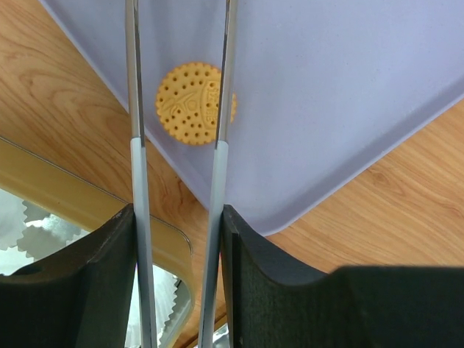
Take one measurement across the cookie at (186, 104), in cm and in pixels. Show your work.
Real size ~ 4.6 cm
Edges: (183, 142), (190, 62)
Apparent size = sqrt((190 - 183)**2 + (142 - 62)**2) = 80 px
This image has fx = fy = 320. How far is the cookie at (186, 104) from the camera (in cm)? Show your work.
Depth = focal length * real size / apparent size = 320 * 4.6 / 80 = 18.4 cm
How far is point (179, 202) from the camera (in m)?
0.211
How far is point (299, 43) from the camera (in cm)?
19.1
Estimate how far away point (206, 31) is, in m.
0.187
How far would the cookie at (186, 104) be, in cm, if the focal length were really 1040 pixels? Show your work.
Depth = focal length * real size / apparent size = 1040 * 4.6 / 80 = 59.8 cm
